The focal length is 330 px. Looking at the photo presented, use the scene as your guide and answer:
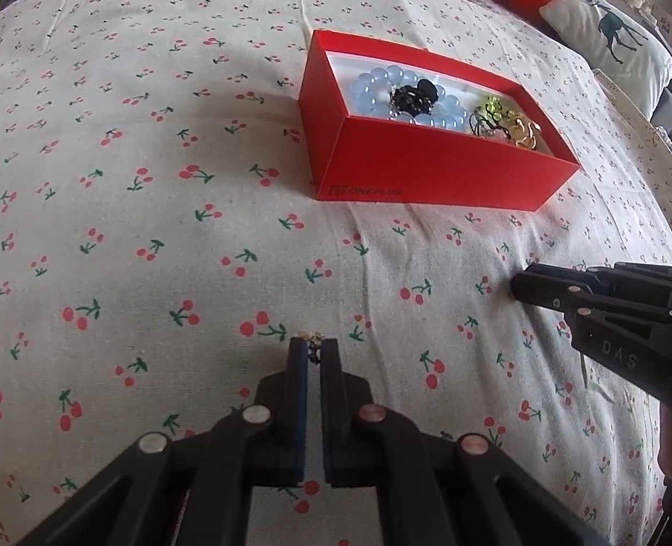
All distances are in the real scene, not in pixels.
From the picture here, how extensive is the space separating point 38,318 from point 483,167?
9.17 inches

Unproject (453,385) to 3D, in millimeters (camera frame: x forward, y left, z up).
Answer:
(140, -54, -51)

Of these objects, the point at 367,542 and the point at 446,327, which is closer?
the point at 367,542

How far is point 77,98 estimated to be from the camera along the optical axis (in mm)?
159

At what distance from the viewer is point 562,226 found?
215mm

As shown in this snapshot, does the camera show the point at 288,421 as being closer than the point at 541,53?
Yes

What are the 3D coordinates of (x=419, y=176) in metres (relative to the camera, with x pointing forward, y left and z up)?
(0.165, -0.044, 0.050)

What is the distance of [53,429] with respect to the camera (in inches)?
3.38

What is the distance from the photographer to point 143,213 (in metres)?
0.134

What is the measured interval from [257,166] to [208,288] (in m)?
0.072

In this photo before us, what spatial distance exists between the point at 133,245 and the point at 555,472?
0.771ft

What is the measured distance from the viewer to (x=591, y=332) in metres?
0.113

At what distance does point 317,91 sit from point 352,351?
0.435ft

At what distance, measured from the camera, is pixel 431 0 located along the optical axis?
0.332 metres

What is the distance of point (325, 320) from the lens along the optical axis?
13.9 cm

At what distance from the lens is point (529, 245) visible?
7.79 inches

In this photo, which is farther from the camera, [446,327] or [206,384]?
[446,327]

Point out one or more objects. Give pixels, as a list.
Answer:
- tiny gold earring (313, 339)
